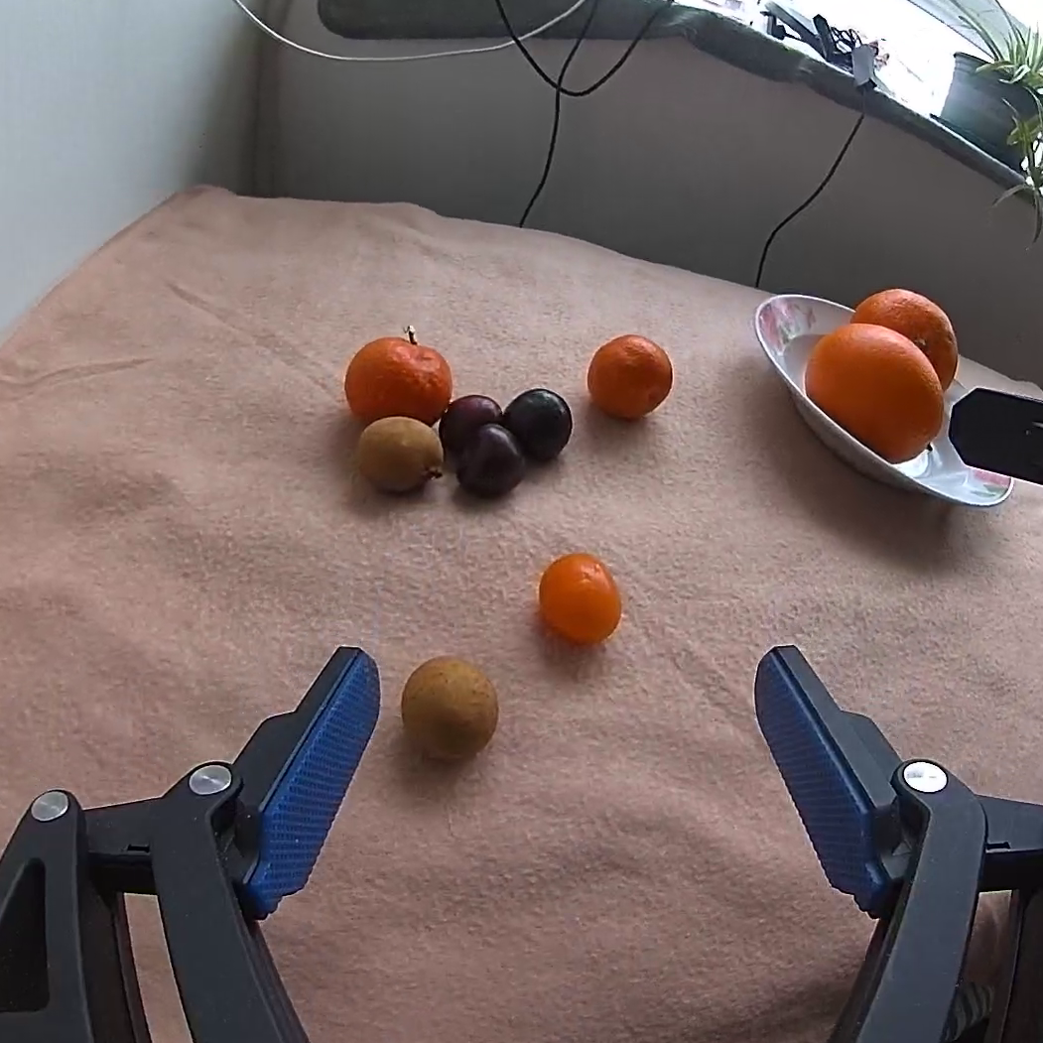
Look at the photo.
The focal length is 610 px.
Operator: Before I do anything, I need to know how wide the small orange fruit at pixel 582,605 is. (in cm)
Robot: Approximately 2.4cm.
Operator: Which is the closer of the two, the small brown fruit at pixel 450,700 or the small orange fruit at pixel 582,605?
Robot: Closer: the small brown fruit
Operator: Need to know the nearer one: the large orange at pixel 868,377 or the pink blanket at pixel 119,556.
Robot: The pink blanket is nearer the lens.
